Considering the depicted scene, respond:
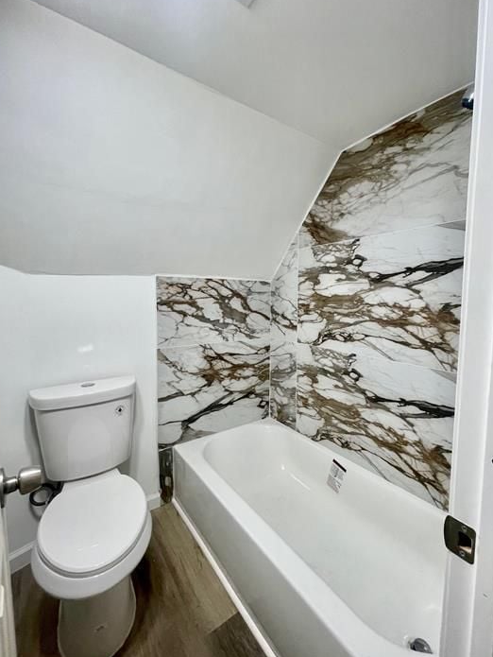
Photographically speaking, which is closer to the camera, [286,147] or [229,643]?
[229,643]

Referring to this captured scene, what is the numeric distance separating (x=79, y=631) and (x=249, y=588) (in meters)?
0.64

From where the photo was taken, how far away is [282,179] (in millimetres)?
1568

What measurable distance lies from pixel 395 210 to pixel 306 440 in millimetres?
1458

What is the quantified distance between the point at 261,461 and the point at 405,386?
115 centimetres

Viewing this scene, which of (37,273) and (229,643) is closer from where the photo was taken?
(229,643)

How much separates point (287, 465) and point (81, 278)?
174 centimetres

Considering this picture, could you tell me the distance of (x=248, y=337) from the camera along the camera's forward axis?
2.13 meters

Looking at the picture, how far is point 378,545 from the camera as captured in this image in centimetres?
145

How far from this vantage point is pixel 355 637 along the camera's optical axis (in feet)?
2.80

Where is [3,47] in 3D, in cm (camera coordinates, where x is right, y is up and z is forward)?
(-73, 85, 88)

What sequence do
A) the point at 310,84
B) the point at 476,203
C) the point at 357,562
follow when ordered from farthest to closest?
the point at 357,562 > the point at 310,84 > the point at 476,203

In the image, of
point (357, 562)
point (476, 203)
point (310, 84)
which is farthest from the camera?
point (357, 562)

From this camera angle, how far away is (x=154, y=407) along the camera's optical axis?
1.83m

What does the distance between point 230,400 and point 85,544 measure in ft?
3.81

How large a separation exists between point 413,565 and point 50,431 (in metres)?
1.77

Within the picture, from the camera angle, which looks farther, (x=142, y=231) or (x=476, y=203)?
(x=142, y=231)

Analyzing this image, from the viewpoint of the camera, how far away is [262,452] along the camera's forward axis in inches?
82.4

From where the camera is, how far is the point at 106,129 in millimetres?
1128

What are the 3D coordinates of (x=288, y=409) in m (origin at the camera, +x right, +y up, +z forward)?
(0.31, -0.58, 2.12)

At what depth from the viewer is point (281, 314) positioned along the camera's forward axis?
6.90 ft

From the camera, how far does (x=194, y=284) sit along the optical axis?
1.88m

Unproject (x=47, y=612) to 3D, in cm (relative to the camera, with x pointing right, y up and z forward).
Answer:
(-84, -120, 131)
